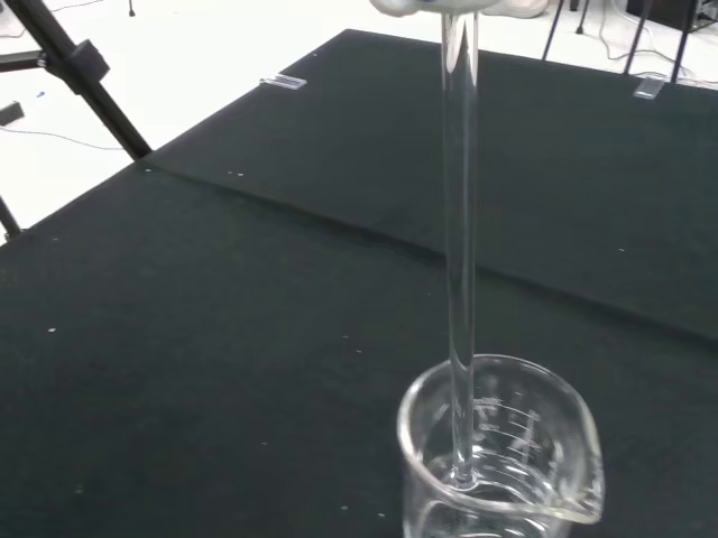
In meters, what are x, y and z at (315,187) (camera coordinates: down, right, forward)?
(-0.065, -0.037, 0.542)

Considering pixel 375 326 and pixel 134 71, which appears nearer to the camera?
pixel 375 326

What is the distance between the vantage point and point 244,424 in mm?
367

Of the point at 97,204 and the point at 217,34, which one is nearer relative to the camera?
the point at 97,204

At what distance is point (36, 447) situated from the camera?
36.2 centimetres

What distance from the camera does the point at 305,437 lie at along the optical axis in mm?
358

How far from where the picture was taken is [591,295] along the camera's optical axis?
431mm

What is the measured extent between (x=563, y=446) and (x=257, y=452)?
0.164 metres

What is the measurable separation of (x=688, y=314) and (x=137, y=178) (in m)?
0.421

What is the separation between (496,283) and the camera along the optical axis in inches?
17.47

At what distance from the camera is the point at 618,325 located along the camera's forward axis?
40.9 centimetres

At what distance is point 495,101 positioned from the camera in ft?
2.093

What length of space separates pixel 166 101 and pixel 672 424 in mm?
2289

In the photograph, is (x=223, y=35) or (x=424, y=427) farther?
(x=223, y=35)

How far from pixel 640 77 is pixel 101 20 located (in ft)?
9.438

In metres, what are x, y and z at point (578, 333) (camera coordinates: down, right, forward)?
(0.038, 0.127, 0.406)

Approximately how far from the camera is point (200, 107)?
233.5 centimetres
